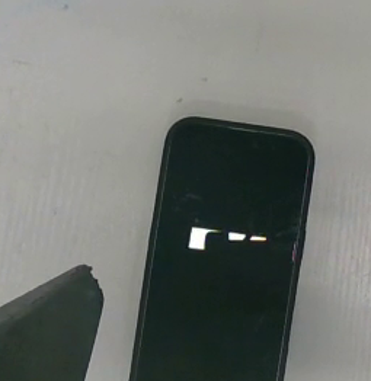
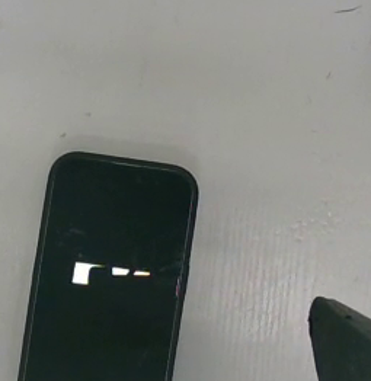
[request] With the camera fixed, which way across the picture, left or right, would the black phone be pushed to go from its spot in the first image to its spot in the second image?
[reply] Left.
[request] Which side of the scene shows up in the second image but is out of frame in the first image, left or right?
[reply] Right.
